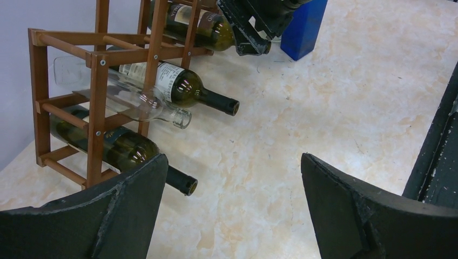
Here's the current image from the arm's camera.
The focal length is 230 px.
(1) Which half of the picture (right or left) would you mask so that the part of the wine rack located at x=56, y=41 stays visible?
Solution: right
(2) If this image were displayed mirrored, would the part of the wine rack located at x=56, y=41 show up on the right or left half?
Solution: right
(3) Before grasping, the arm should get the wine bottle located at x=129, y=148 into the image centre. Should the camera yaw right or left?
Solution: left
